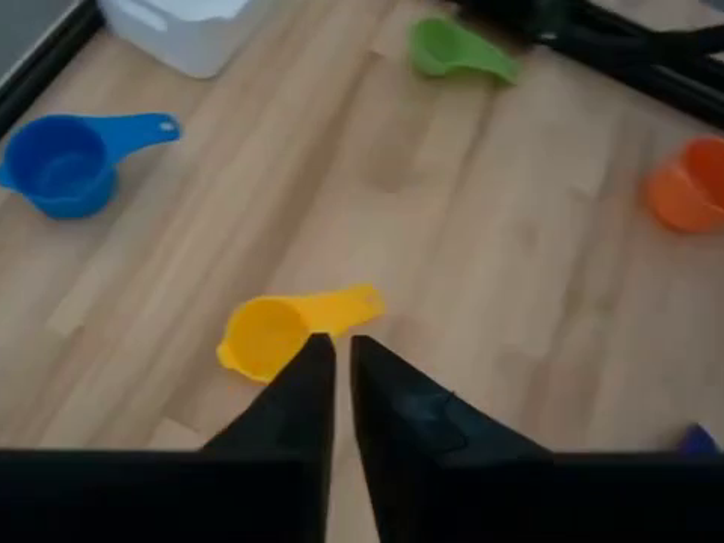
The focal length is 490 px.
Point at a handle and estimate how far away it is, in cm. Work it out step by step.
Pixel: (130, 133)
Endpoints: (103, 139), (180, 134)
Span in the image = √((180 - 103)² + (139 - 134)²) = 77 px
True span ≈ 6.2 cm
Depth = focal length · true span / span in the image = 490 · 6.2 / 77 = 39.5 cm
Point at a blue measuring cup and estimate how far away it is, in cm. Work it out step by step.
Pixel: (67, 150)
Endpoints: (87, 116), (89, 214)
Span in the image = √((89 - 87)² + (214 - 116)²) = 98 px
True span ≈ 7.9 cm
Depth = focal length · true span / span in the image = 490 · 7.9 / 98 = 39.5 cm
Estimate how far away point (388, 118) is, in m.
0.492
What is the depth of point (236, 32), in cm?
46.4
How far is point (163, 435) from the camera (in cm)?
37.1
